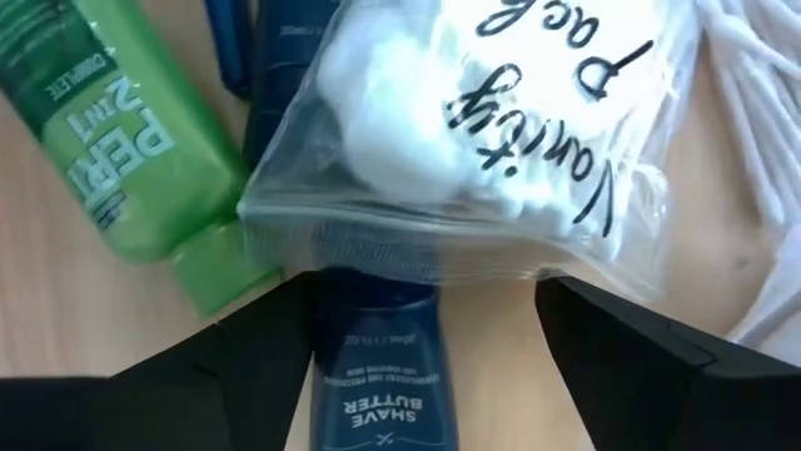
### Quick one: is the dark blue tube seen at (376, 370) leftward of the tool tip? (yes/no)
yes

### Up or down, going by the wrist camera, to point the end effector at the white packet seen at (501, 138)?
up

### Homework: in the wrist camera image, how far above or below the gripper axis is the dark blue tube seen at (376, 370)?
0.3 cm down

### sideways move needed to align with the white packet seen at (501, 138)?
0.8 cm to the right

